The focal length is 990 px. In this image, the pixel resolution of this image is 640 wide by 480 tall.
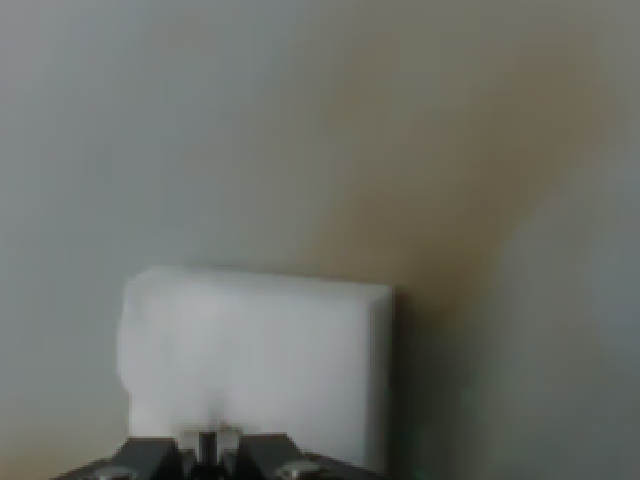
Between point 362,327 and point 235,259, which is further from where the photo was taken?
point 235,259

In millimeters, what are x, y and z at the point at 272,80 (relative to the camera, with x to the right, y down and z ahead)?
(-12, -43, 263)

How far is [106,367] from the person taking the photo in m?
0.293

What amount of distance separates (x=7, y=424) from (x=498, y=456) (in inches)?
5.84

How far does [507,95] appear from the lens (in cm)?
24.8

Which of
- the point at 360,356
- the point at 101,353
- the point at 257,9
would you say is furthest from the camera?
the point at 101,353

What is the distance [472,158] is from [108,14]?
0.108m

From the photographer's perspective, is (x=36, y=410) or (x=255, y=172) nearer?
(x=255, y=172)

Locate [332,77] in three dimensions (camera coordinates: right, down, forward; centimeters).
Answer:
(0.3, -4.2, 25.8)

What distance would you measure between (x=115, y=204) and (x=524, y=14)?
124 mm

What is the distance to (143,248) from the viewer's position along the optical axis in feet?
0.926

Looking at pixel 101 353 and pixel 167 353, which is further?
pixel 101 353

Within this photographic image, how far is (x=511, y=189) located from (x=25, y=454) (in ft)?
0.554

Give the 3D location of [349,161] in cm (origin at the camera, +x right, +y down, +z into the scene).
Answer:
(0.8, -2.1, 26.2)

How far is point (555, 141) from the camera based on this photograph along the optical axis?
248 mm

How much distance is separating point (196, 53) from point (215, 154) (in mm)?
28

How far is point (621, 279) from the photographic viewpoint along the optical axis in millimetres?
250

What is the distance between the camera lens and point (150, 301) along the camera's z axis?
0.834 ft

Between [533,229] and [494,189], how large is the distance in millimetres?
14

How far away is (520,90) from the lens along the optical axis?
24.7 centimetres

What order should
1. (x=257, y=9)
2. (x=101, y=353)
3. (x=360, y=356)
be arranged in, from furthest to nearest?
(x=101, y=353) → (x=257, y=9) → (x=360, y=356)

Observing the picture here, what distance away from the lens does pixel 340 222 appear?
266 mm

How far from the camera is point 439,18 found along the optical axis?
249mm
